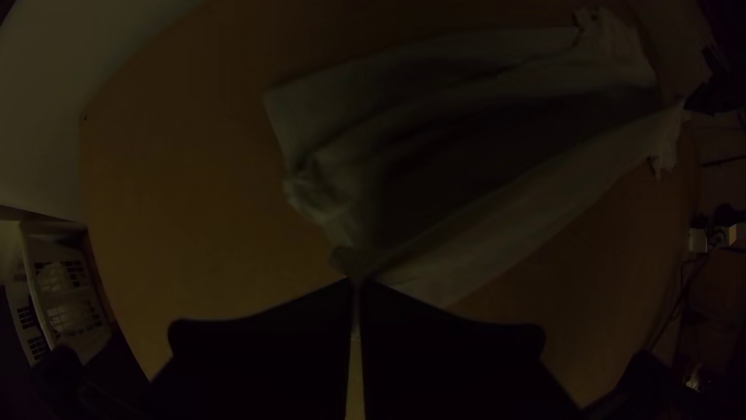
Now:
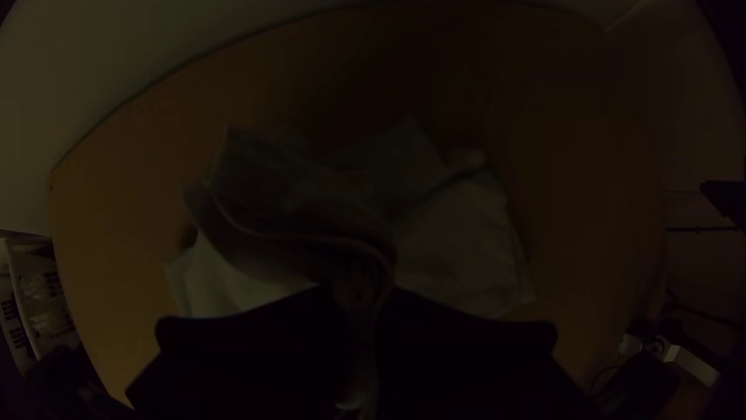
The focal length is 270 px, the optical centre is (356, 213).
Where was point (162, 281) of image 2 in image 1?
[262, 147]
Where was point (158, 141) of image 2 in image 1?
[255, 16]
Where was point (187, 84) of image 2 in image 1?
out of view
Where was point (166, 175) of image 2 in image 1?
[271, 37]
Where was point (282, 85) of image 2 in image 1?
out of view
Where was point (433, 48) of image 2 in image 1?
out of view
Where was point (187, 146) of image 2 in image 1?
[297, 12]
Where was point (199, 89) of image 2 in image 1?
out of view
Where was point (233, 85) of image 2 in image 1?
out of view
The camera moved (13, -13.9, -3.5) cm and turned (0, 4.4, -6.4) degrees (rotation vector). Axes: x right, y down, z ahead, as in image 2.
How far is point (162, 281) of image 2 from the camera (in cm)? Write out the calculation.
Same point in image 1: (262, 147)
Lens distortion: too large to triangulate
Depth ≈ 23.6 cm
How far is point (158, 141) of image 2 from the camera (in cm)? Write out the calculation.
Same point in image 1: (255, 16)
Lens distortion: too large to triangulate
Depth ≈ 24.1 cm
